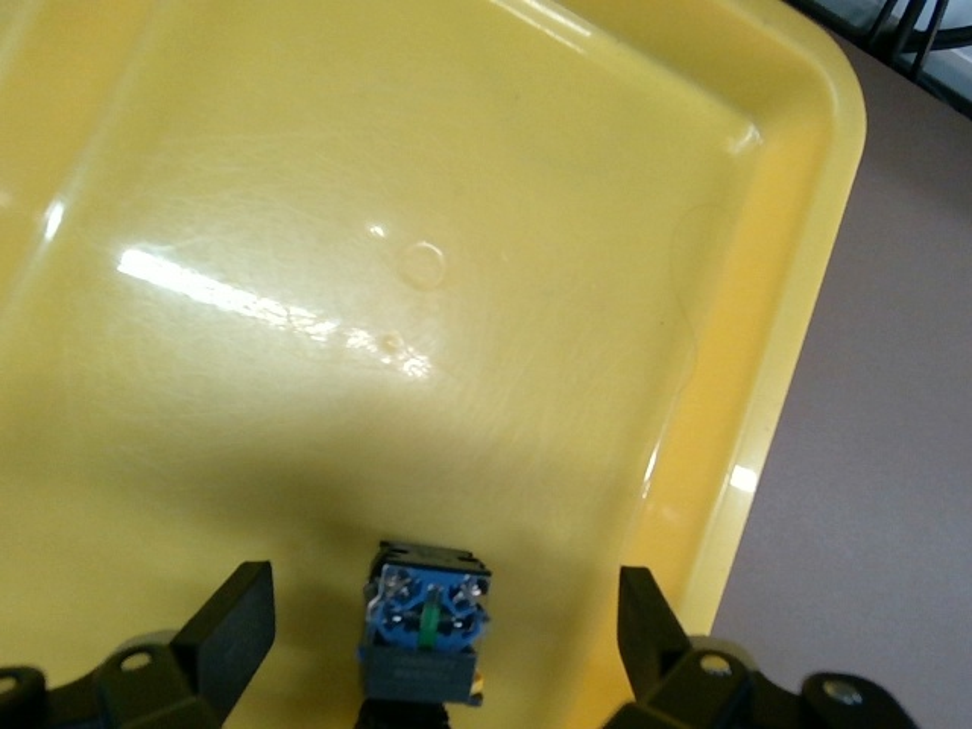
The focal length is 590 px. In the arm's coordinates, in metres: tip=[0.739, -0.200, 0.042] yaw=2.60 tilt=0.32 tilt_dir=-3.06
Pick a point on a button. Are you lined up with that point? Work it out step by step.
Button: at (427, 618)
Spot straight below the gripper: (442, 569)
Offset right in the image: about -0.006 m
Offset up in the image: about -0.014 m
Image right, in the arm's axes = (cos(yaw), sin(yaw)) = (cos(2.60), sin(2.60)) = (-0.857, 0.516)
Image up, in the arm's axes = (-sin(yaw), cos(yaw)) = (-0.516, -0.857)
Move = offset right * image right + offset up * image up = -0.006 * (-0.857, 0.516) + (-0.014) * (-0.516, -0.857) = (0.012, 0.009) m
Target = tip + move = (0.739, -0.200) + (0.012, 0.009) = (0.751, -0.191) m
Distance to move = sqrt(0.012^2 + 0.009^2) = 0.015 m
Lined up (within 0.02 m)? 0.015 < 0.02, so yes
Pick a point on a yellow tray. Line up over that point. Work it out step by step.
Yellow tray: at (454, 227)
Spot straight below the gripper: (442, 569)
Offset right in the image: about 0.010 m
Offset up in the image: about 0.112 m
Image right, in the arm's axes = (cos(yaw), sin(yaw)) = (cos(2.60), sin(2.60)) = (-0.857, 0.516)
Image up, in the arm's axes = (-sin(yaw), cos(yaw)) = (-0.516, -0.857)
Move = offset right * image right + offset up * image up = 0.010 * (-0.857, 0.516) + 0.112 * (-0.516, -0.857) = (-0.066, -0.091) m
Target = tip + move = (0.739, -0.200) + (-0.066, -0.091) = (0.673, -0.291) m
Distance to move = sqrt((-0.066)^2 + (-0.091)^2) = 0.112 m
Lined up to begin with (within 0.02 m)? 0.112 >= 0.02, so no
